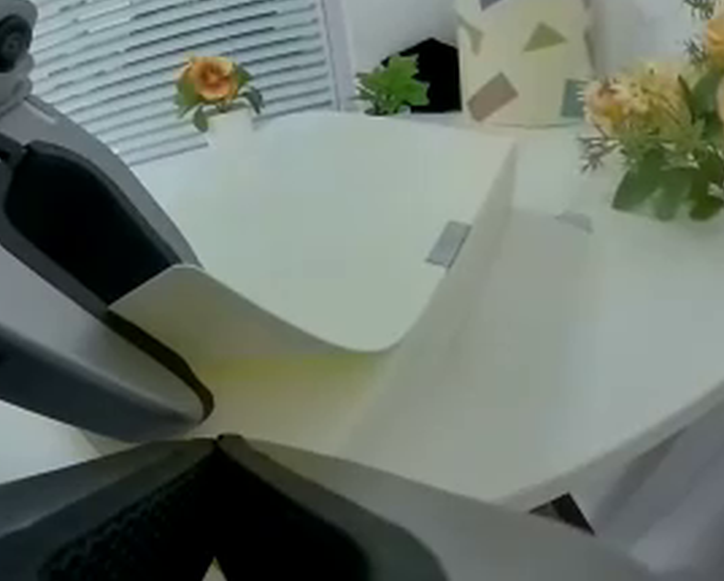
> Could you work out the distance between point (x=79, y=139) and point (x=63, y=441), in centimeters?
15.8 cm
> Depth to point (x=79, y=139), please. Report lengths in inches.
4.5 in
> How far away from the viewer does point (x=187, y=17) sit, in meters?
0.498 m
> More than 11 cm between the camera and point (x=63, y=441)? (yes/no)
Yes
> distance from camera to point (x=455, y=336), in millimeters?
232 mm
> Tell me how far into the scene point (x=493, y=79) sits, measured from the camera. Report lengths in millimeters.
477 mm
